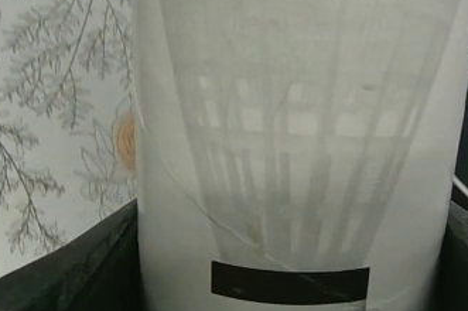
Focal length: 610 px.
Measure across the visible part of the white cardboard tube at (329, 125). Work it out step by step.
Actual size ≈ 5.3 cm
Edges: (140, 125), (460, 125)
Size in pixels = 460 - 140 = 320 px
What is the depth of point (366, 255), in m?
0.10
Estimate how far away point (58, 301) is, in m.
0.09
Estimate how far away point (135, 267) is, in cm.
12.0
